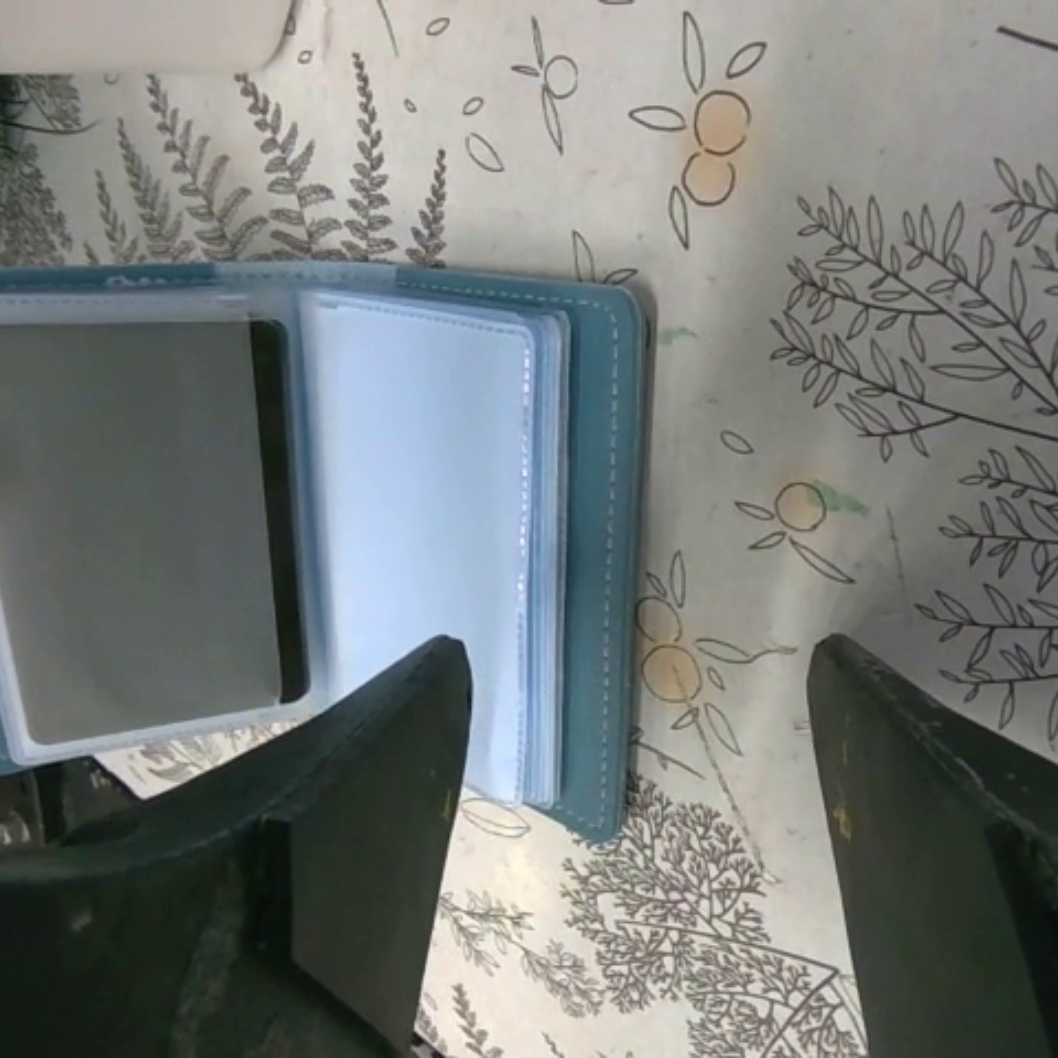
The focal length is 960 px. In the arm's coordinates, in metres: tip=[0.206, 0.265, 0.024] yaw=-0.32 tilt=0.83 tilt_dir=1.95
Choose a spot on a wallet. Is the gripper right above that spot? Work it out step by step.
Wallet: pixel (261, 472)
Going straight down, the gripper lands at: (706, 620)
Offset right in the picture ≈ -0.092 m
Offset up in the picture ≈ 0.020 m
Picture right, in the arm's axes = (cos(yaw), sin(yaw)) = (cos(-0.32), sin(-0.32)) = (0.949, -0.315)
Picture up, in the arm's axes = (-sin(yaw), cos(yaw)) = (0.315, 0.949)
Move = offset right × picture right + offset up × picture up = -0.092 × (0.949, -0.315) + 0.020 × (0.315, 0.949) = (-0.081, 0.048) m
Goal = tip + move = (0.206, 0.265) + (-0.081, 0.048) = (0.125, 0.313) m
Distance to move = √((-0.081)² + 0.048²) = 0.094 m
Lined up (within 0.02 m)? 0.094 ≥ 0.02, so no
